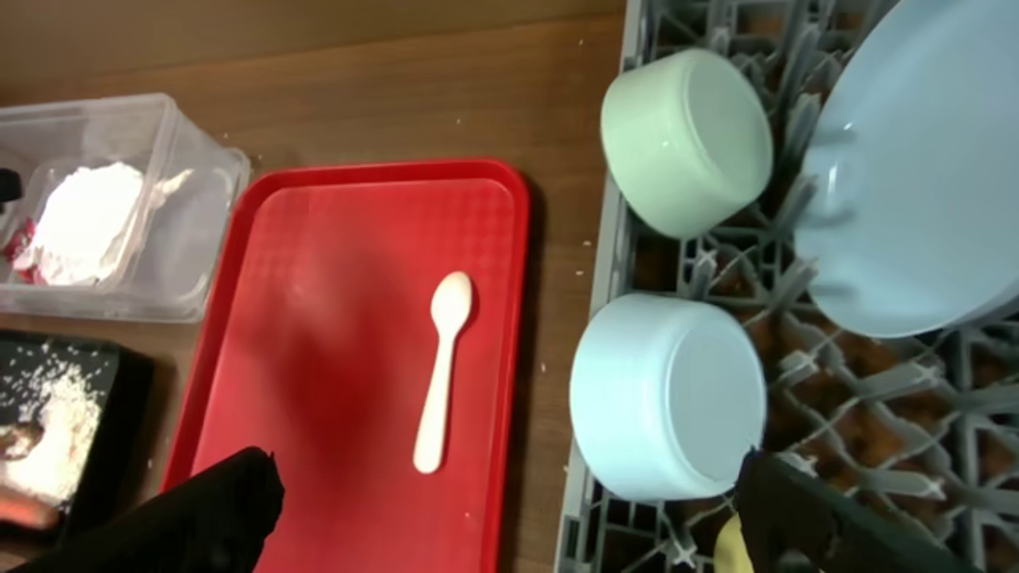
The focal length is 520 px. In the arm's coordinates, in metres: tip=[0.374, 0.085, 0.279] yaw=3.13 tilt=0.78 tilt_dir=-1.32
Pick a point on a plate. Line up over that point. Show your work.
Plate: at (924, 177)
Going straight down, the gripper lands at: (591, 464)
Offset right in the picture ≈ 0.182 m
Offset up in the picture ≈ 0.147 m
Picture right, in the arm's axes = (cos(yaw), sin(yaw)) = (cos(3.13), sin(3.13)) = (-1.000, 0.012)
Picture up, in the arm's axes = (-sin(yaw), cos(yaw)) = (-0.012, -1.000)
Move = offset right * picture right + offset up * picture up = 0.182 * (-1.000, 0.012) + 0.147 * (-0.012, -1.000) = (-0.184, -0.145) m
Goal = tip + move = (0.374, 0.085) + (-0.184, -0.145) = (0.190, -0.060) m
Length of the move = sqrt((-0.184)^2 + (-0.145)^2) = 0.234 m
Lined up before the move (within 0.02 m)? 0.234 >= 0.02, so no
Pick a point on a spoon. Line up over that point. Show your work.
Spoon: at (441, 374)
Going straight down, the gripper lands at: (591, 464)
Offset right in the picture ≈ -0.122 m
Offset up in the picture ≈ 0.064 m
Picture right, in the arm's axes = (cos(yaw), sin(yaw)) = (cos(3.13), sin(3.13)) = (-1.000, 0.012)
Picture up, in the arm's axes = (-sin(yaw), cos(yaw)) = (-0.012, -1.000)
Move = offset right * picture right + offset up * picture up = -0.122 * (-1.000, 0.012) + 0.064 * (-0.012, -1.000) = (0.121, -0.065) m
Goal = tip + move = (0.374, 0.085) + (0.121, -0.065) = (0.495, 0.020) m
Length of the move = sqrt(0.121^2 + (-0.065)^2) = 0.137 m
Lined up before the move (within 0.02 m)? 0.137 >= 0.02, so no
